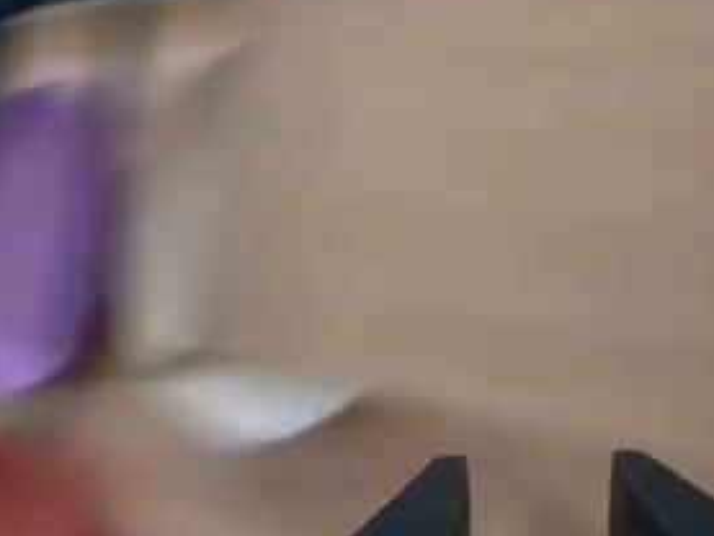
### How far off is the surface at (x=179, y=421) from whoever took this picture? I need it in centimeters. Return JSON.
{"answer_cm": 47.2}

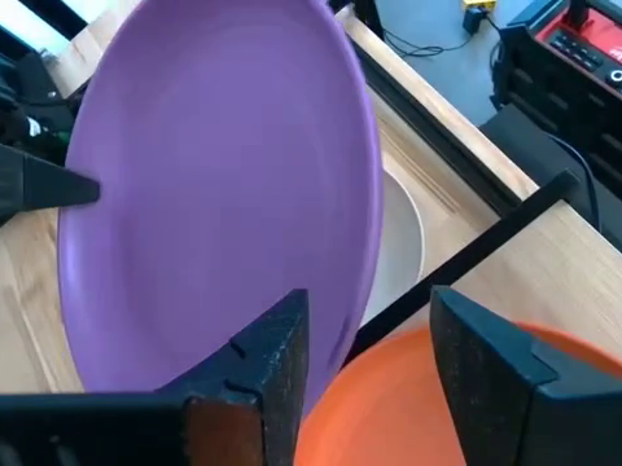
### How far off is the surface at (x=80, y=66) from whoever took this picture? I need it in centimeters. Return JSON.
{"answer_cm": 59.9}

